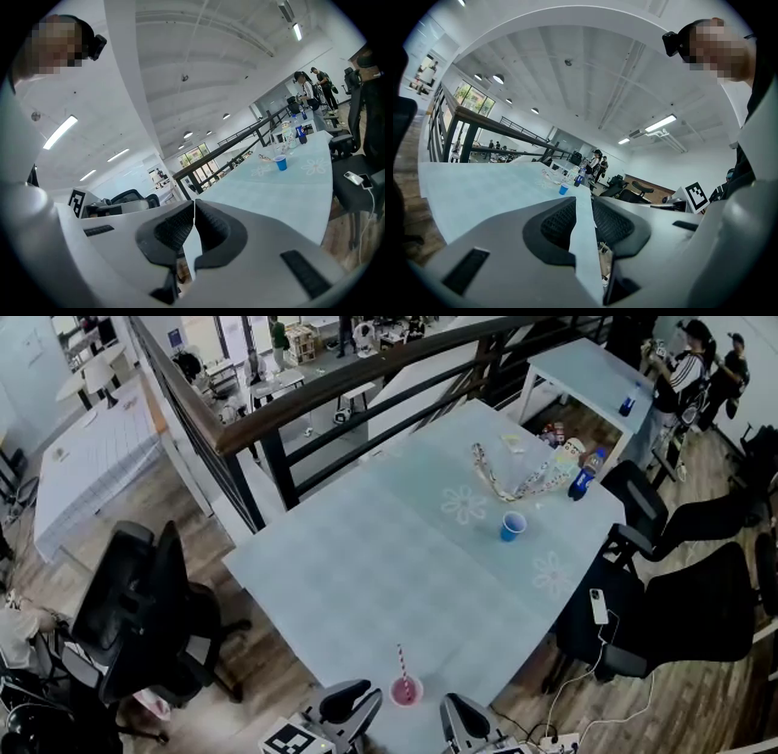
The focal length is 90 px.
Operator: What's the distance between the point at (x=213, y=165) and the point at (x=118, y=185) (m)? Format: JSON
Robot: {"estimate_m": 6.55}
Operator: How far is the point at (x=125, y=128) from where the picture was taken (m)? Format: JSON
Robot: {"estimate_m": 3.47}
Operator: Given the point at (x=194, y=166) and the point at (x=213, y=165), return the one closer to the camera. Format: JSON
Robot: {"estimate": "point at (x=194, y=166)"}
